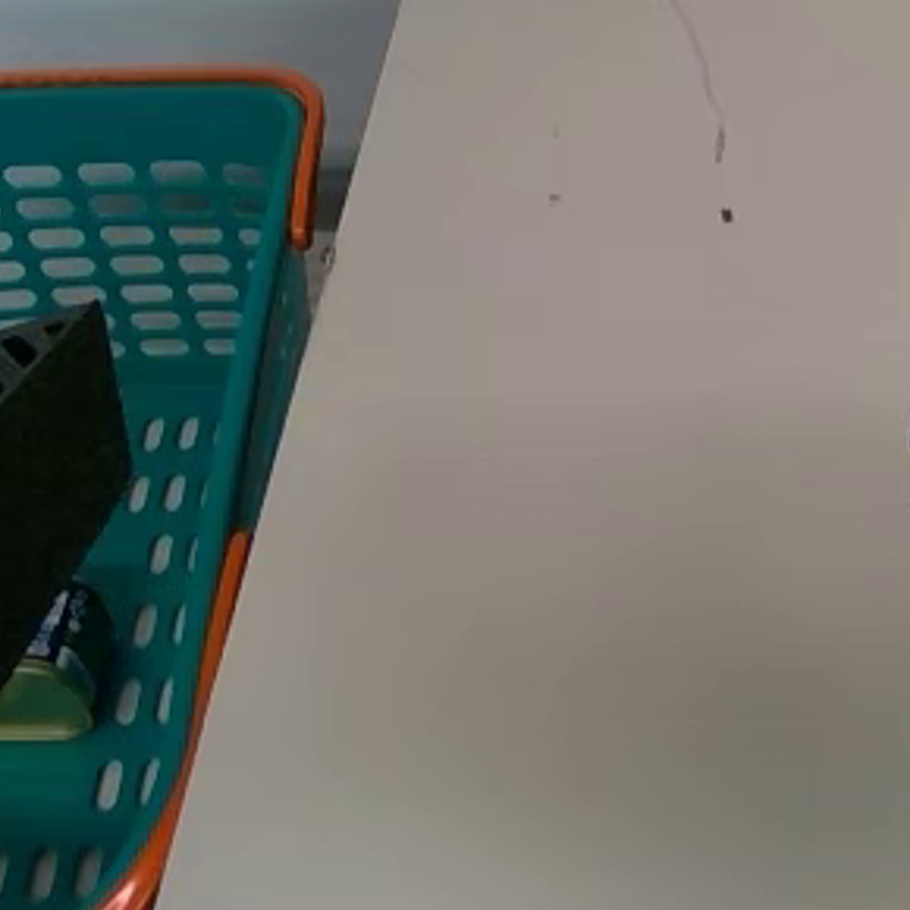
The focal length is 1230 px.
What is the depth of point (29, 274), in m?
0.596
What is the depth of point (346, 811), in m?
0.283
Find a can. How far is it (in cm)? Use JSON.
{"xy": [58, 663], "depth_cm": 49.1}
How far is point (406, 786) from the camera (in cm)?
28.6
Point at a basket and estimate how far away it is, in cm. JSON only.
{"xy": [240, 120], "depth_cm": 53.3}
